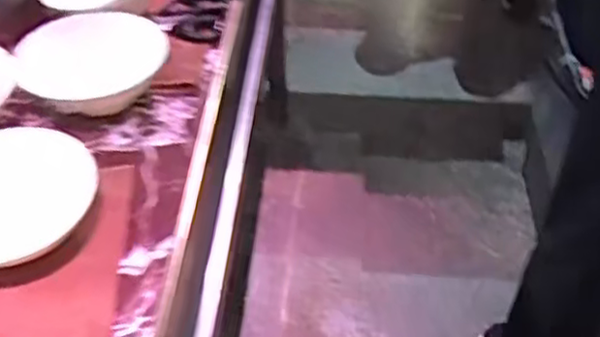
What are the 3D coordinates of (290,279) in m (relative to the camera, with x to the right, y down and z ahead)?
(-0.022, 0.255, 1.658)

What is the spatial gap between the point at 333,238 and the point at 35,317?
1122 millimetres

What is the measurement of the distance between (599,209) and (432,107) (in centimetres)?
99.1

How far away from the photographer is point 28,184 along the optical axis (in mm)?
735

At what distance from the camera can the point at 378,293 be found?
1658mm

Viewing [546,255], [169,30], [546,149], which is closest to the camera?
[169,30]

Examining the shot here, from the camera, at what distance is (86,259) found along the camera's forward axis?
2.371 ft

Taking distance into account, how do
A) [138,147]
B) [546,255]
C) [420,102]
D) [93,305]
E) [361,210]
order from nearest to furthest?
[93,305]
[138,147]
[546,255]
[361,210]
[420,102]

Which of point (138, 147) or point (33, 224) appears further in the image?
point (138, 147)

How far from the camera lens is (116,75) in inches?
36.55

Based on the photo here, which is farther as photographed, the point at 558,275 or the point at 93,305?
the point at 558,275

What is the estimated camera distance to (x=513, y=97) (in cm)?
213.0

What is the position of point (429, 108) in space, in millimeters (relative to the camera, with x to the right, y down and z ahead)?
(402, -185, 2223)

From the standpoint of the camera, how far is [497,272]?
1711 mm

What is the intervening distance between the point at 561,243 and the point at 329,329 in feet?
1.82

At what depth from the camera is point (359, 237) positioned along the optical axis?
1.76m

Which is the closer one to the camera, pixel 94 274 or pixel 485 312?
pixel 94 274

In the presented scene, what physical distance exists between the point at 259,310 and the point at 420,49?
125.8cm

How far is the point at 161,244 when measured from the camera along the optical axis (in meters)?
0.76

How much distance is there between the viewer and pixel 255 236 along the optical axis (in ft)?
5.78

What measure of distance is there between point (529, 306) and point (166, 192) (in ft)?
2.68

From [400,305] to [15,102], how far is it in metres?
1.03

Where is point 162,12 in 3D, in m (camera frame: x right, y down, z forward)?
(-0.196, -0.223, 1.022)
